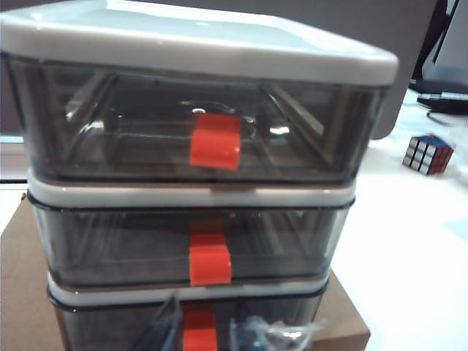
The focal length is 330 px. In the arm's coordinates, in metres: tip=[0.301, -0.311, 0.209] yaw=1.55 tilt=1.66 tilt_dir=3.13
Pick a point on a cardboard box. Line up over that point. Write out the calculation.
Cardboard box: at (30, 327)
Spot straight below the gripper: below the picture
Error right in the picture: about -0.099 m
Error up in the picture: about 0.065 m
Picture right, in the arm's axes = (cos(yaw), sin(yaw)) = (cos(1.55), sin(1.55)) = (0.021, 1.000)
Picture up, in the arm's axes = (-sin(yaw), cos(yaw)) = (-1.000, 0.021)
Move = error right * picture right + error up * picture up = -0.099 * (0.021, 1.000) + 0.065 * (-1.000, 0.021) = (-0.067, -0.098) m
Target = tip + move = (0.301, -0.311) + (-0.067, -0.098) = (0.234, -0.409) m
Distance to move = sqrt((-0.067)^2 + (-0.098)^2) = 0.119 m
Already lined up (within 0.02 m)? 0.119 >= 0.02, so no
